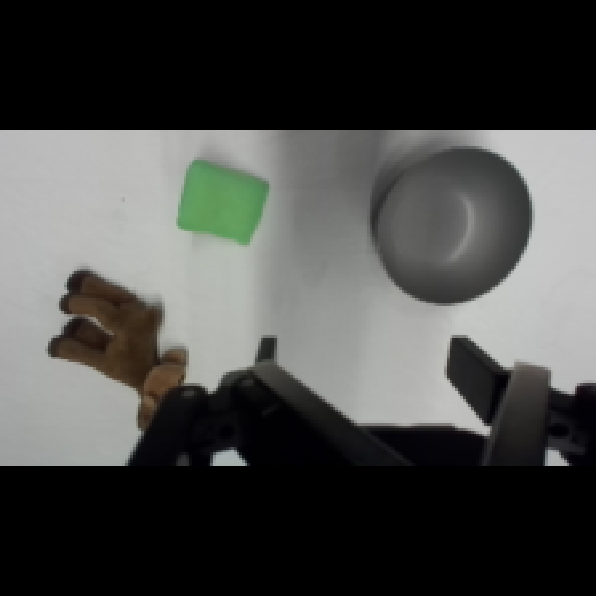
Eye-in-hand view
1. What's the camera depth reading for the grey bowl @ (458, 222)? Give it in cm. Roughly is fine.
42
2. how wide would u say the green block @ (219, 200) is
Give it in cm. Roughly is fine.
9
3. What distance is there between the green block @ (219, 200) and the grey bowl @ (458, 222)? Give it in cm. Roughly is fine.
30
